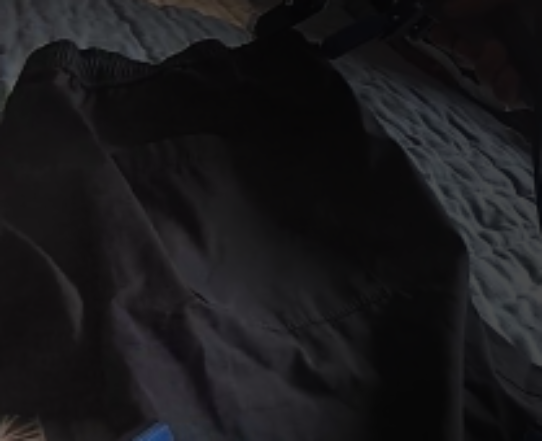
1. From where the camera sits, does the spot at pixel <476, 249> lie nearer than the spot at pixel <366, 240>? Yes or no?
no
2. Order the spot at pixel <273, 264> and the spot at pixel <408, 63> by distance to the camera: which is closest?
the spot at pixel <273, 264>
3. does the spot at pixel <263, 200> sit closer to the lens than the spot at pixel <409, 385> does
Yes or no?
no
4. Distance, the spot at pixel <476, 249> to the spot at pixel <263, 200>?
21.9 cm
